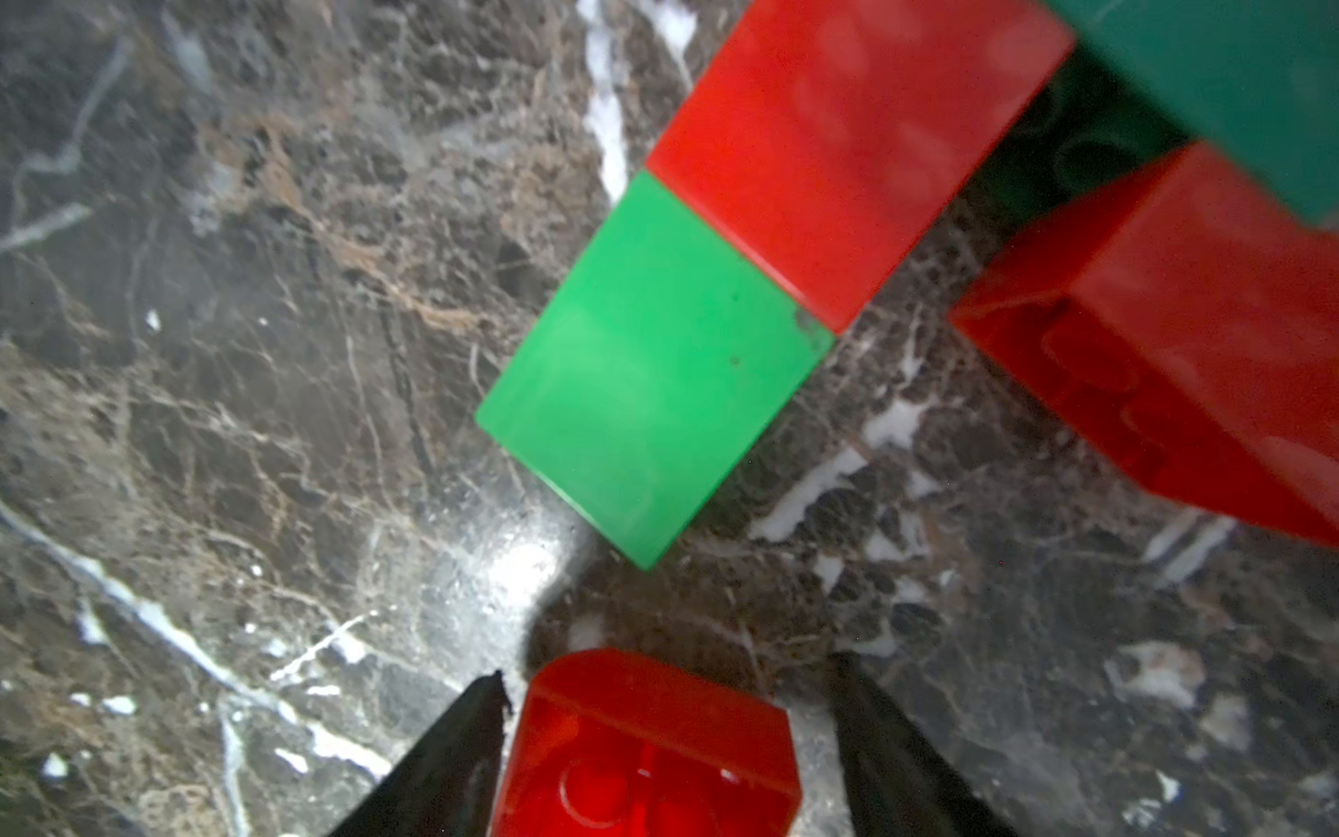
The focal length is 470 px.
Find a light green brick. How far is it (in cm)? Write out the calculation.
Position in the image: (651, 362)
Edge pixels: (550, 486), (741, 253)
Apparent size = √((741 − 550)² + (486 − 253)²) = 301 px
Physical size ≈ 3.8 cm
Depth = focal length × physical size / apparent size = 470 × 3.8 / 301 = 5.9 cm
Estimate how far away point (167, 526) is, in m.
0.11
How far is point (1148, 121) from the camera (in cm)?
5.7
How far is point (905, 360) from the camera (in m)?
0.09
